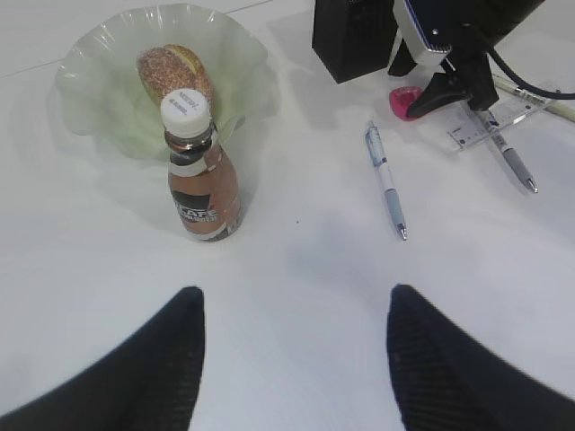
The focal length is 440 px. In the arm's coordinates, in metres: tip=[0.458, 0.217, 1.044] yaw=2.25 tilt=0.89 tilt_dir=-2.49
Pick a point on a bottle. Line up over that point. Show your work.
Bottle: at (202, 180)
Spot straight below the gripper: (276, 410)
Error right in the picture ≈ -0.063 m
Error up in the picture ≈ 0.151 m
Picture right, in the arm's axes = (cos(yaw), sin(yaw)) = (cos(2.25), sin(2.25)) = (-0.628, 0.778)
Picture up, in the arm's axes = (-sin(yaw), cos(yaw)) = (-0.778, -0.628)
Move = error right · picture right + error up · picture up = -0.063 · (-0.628, 0.778) + 0.151 · (-0.778, -0.628) = (-0.078, -0.144) m
New position = tip + move = (0.458, 0.217) + (-0.078, -0.144) = (0.380, 0.073) m
Length of the move = √((-0.078)² + (-0.144)²) = 0.164 m
Already lined up (within 0.02 m)? 0.164 ≥ 0.02, so no
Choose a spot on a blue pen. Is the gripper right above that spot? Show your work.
Blue pen: at (372, 134)
Spot straight below the gripper: (276, 410)
Error right in the picture ≈ 0.098 m
Error up in the picture ≈ 0.276 m
Picture right, in the arm's axes = (cos(yaw), sin(yaw)) = (cos(2.25), sin(2.25)) = (-0.628, 0.778)
Picture up, in the arm's axes = (-sin(yaw), cos(yaw)) = (-0.778, -0.628)
Move = error right · picture right + error up · picture up = 0.098 · (-0.628, 0.778) + 0.276 · (-0.778, -0.628) = (-0.276, -0.097) m
New position = tip + move = (0.458, 0.217) + (-0.276, -0.097) = (0.182, 0.120) m
Length of the move = √((-0.276)² + (-0.097)²) = 0.293 m
Lined up (within 0.02 m)? 0.293 ≥ 0.02, so no
